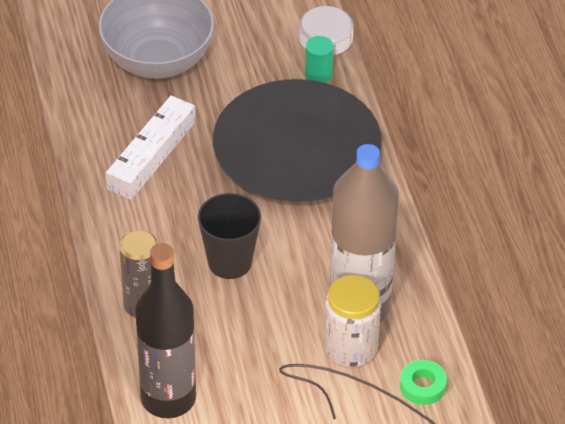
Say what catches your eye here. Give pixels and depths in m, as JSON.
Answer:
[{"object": "can", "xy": [327, 26], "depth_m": 3.444}]

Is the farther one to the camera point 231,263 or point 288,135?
point 288,135

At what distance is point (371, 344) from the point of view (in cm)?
301.4

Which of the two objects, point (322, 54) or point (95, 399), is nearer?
point (322, 54)

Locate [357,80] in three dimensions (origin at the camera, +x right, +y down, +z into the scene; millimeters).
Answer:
(116, -203, 3415)

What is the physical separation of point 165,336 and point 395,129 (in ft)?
5.351

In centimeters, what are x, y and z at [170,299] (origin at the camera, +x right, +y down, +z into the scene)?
(-14.3, 11.1, 282.4)

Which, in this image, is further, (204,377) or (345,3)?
(345,3)

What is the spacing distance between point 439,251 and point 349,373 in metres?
1.181

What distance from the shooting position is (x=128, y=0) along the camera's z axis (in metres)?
3.448

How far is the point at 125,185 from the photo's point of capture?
3.227 meters

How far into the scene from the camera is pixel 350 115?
131.75 inches

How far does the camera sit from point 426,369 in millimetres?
3018

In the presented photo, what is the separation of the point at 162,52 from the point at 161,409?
0.704m

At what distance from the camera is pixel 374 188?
2.903m

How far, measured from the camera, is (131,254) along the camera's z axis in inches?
118.01

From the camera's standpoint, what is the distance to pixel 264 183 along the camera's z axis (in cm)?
325.5

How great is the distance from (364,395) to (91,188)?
546 mm
